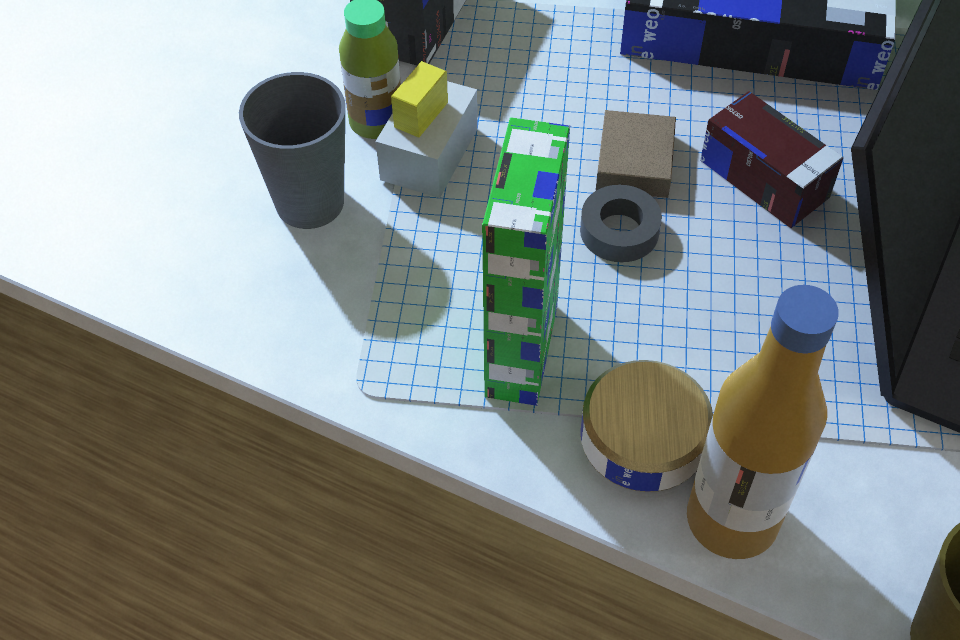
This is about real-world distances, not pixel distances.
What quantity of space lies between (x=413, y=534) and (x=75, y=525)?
0.404 metres

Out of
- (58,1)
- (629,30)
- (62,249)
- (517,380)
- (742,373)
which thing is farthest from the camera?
(58,1)

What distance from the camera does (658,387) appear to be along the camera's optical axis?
2.640ft

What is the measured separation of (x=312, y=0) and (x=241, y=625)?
0.707 meters

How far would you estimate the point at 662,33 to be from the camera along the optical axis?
1008 millimetres

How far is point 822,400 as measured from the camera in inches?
26.02

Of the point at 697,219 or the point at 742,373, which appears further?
the point at 697,219

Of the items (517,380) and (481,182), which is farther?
(481,182)

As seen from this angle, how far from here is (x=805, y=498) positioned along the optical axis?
2.622ft

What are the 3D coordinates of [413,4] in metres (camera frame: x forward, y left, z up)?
(0.976, 0.053, 0.252)

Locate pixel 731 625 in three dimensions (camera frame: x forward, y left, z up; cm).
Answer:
(137.7, -28.3, -34.4)

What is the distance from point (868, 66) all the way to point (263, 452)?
0.864 m

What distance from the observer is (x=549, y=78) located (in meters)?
1.021

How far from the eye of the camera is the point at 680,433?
78.5cm

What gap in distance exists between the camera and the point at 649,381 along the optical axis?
31.79 inches

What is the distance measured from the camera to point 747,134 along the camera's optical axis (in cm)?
91.7

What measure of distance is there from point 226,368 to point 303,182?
14.4cm
